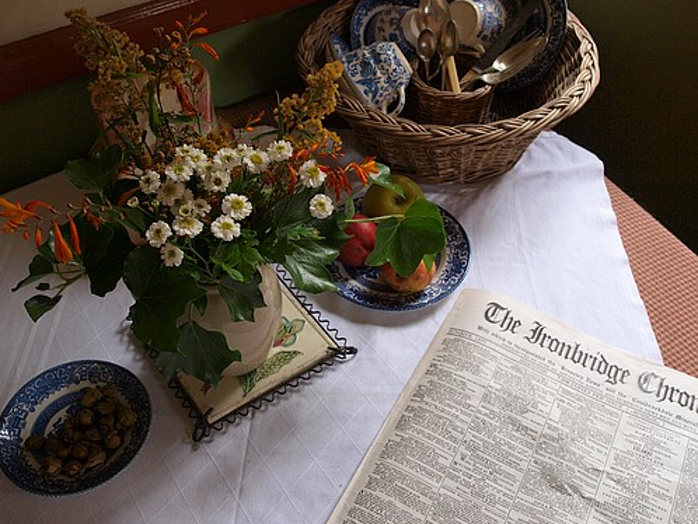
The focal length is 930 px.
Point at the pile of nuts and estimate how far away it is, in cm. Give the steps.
Pixel: (84, 435)
Opposite edges: (41, 467), (125, 405)
Size in the image = sqrt((125 - 41)^2 + (467 - 405)^2) = 104 px
Actual size ≈ 9.9 cm
Depth = focal length * actual size / size in the image = 930 * 9.9 / 104 = 88.5 cm
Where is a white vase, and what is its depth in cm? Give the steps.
Pixel: (245, 329)
Opposite edges: (222, 374), (272, 268)
Size in the image = sqrt((272 - 222)^2 + (374 - 268)^2) = 117 px
Actual size ≈ 11.2 cm
Depth = focal length * actual size / size in the image = 930 * 11.2 / 117 = 89.0 cm
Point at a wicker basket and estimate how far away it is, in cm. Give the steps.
Pixel: (459, 139)
Opposite edges: (302, 74), (579, 108)
Size in the image = sqrt((579 - 302)^2 + (108 - 74)^2) = 279 px
Actual size ≈ 33.5 cm
Depth = focal length * actual size / size in the image = 930 * 33.5 / 279 = 111.7 cm
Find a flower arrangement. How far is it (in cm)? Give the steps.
Pixel: (199, 198)
Opposite edges: (2, 198), (439, 219)
Size in the image = sqrt((439 - 2)^2 + (219 - 198)^2) = 438 px
Actual size ≈ 36.6 cm
Depth = focal length * actual size / size in the image = 930 * 36.6 / 438 = 77.7 cm
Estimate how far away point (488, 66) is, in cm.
120.6
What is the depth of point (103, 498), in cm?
87.0
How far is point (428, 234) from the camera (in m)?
0.858
